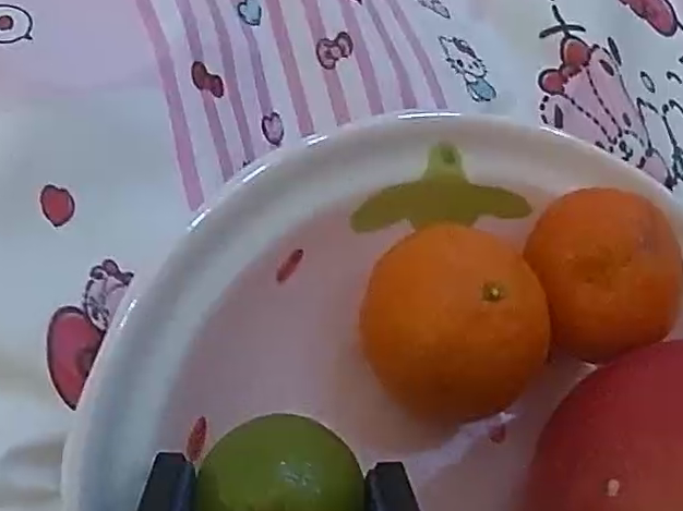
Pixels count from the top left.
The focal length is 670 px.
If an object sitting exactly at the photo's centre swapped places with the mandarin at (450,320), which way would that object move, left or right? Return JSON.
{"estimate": "right"}
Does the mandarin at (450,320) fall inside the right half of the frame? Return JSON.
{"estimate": "yes"}
